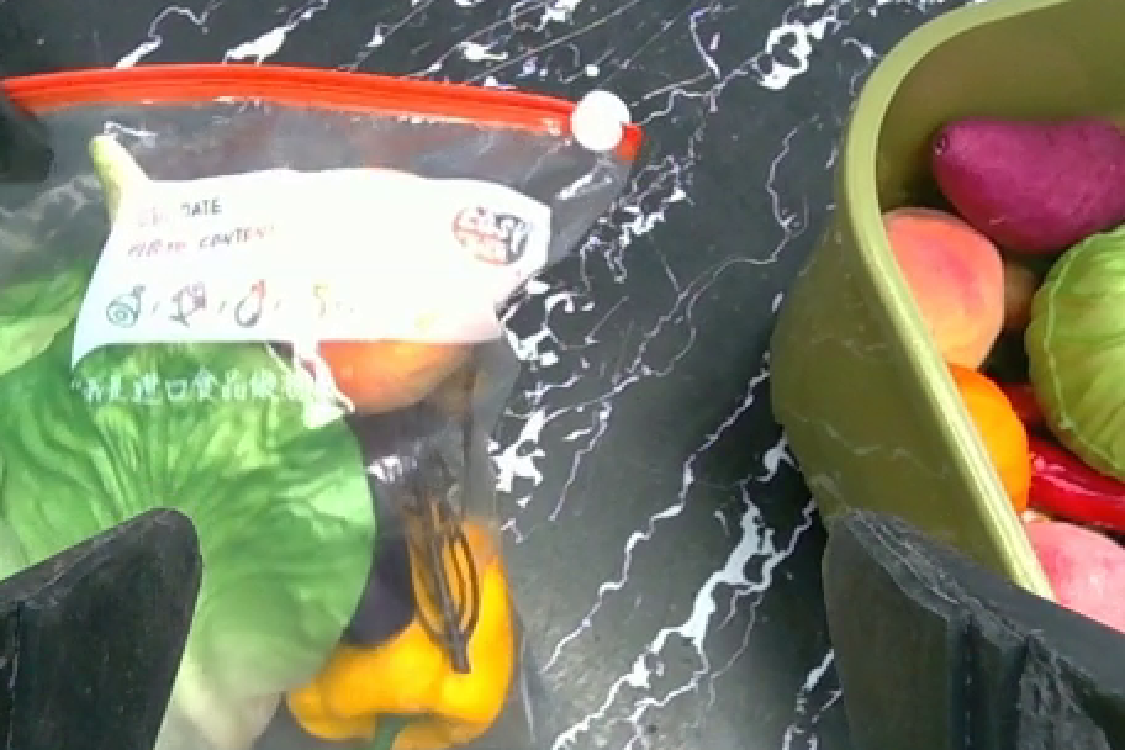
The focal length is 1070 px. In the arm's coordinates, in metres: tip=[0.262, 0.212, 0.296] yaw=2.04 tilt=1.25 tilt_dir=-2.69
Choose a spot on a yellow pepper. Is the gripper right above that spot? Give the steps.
Yellow pepper: at (435, 657)
Where the gripper would land: (480, 705)
Offset right in the image ≈ -0.015 m
Offset up in the image ≈ 0.013 m
Image right, in the arm's axes = (cos(yaw), sin(yaw)) = (cos(2.04), sin(2.04)) = (-0.452, 0.892)
Image up, in the arm's axes = (-sin(yaw), cos(yaw)) = (-0.892, -0.452)
Move = offset right * image right + offset up * image up = -0.015 * (-0.452, 0.892) + 0.013 * (-0.892, -0.452) = (-0.005, -0.019) m
Target = tip + move = (0.262, 0.212) + (-0.005, -0.019) = (0.257, 0.193) m
Distance to move = sqrt((-0.005)^2 + (-0.019)^2) = 0.01965 m
Lined up (within 0.02 m)? 0.01965 < 0.02, so yes
